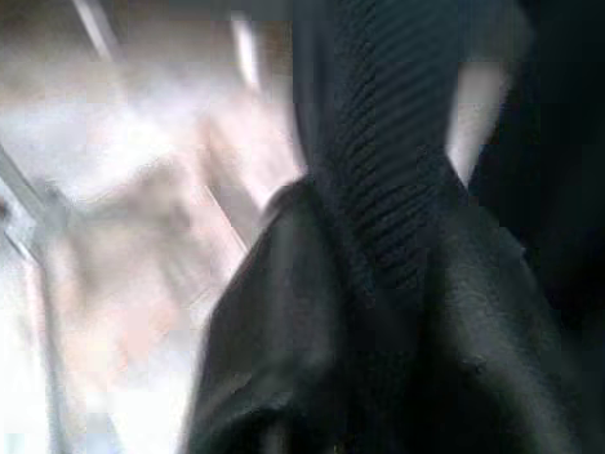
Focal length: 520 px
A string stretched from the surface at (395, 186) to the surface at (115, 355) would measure 82.4 cm.
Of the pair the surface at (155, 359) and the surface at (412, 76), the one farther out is the surface at (155, 359).
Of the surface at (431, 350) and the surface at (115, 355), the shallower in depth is the surface at (431, 350).
